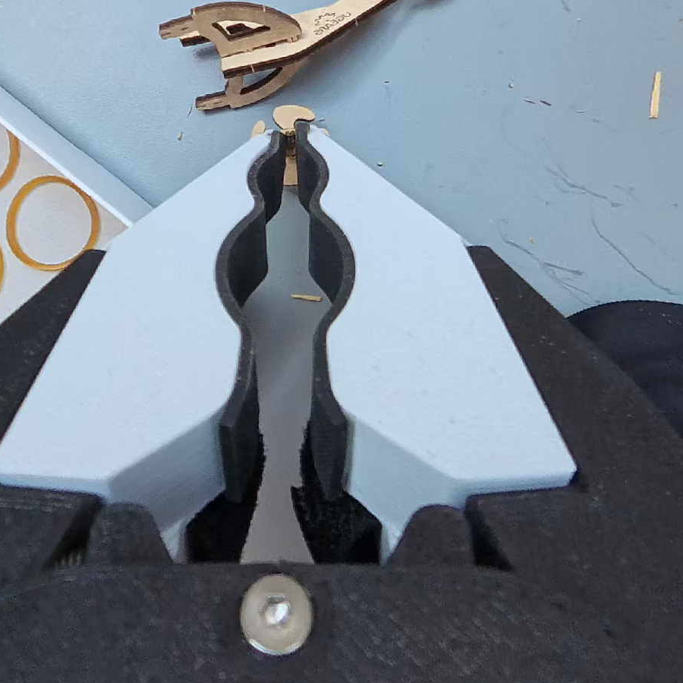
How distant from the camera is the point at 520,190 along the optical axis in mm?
167

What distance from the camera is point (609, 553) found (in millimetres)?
67

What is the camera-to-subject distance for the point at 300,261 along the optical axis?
6.74 inches

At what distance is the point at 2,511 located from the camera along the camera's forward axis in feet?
0.214

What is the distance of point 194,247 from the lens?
0.094m

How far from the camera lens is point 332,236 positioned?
9.8 cm

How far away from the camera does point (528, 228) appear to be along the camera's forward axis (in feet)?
0.554

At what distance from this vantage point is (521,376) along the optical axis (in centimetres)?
8.0

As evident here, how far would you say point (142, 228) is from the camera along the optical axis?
9.6cm
